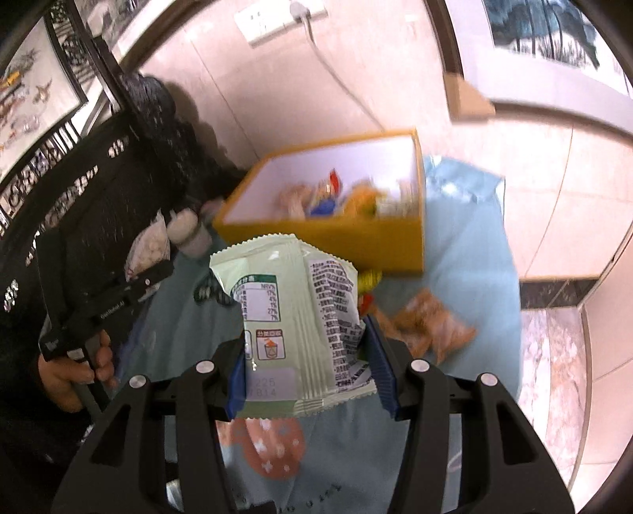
Going by depth from the camera, is the point at <130, 112> the nearer one relative to the point at <444, 99>? Answer yes or no. No.
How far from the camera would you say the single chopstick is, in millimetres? Not in view.
What distance separates the point at <407, 232> from the blue cloth at <475, 245>, in millimetres? 152mm.
Estimate the extra distance from the camera to the point at <479, 293> compared with the point at <236, 366>. (in millimetres) 190mm.
